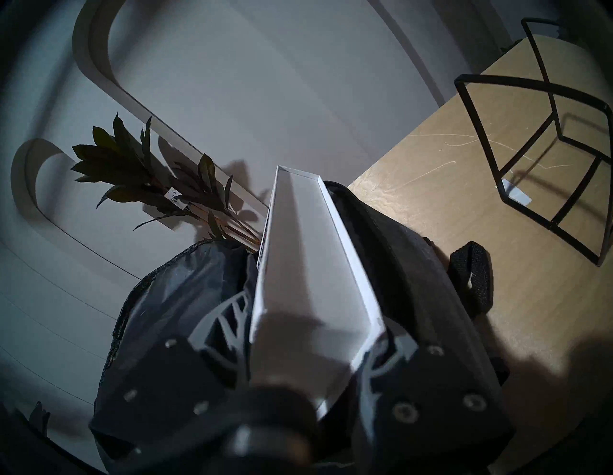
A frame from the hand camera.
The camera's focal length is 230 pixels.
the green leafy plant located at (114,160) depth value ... 99.0 centimetres
